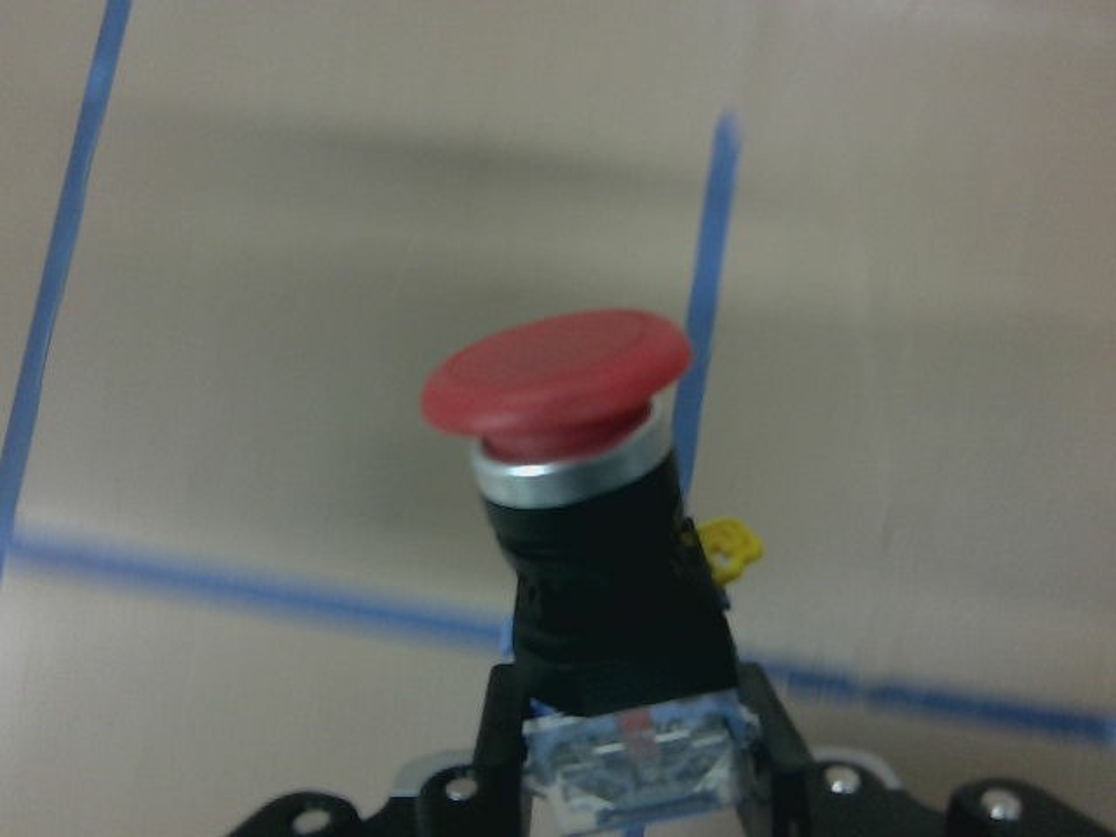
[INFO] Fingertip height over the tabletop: 150 mm
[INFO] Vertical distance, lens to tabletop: 320 mm
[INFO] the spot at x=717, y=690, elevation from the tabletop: 183 mm
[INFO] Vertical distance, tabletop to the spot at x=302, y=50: 0 mm
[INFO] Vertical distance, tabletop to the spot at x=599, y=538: 198 mm
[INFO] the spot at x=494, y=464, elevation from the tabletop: 206 mm
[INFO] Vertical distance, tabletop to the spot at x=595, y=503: 202 mm
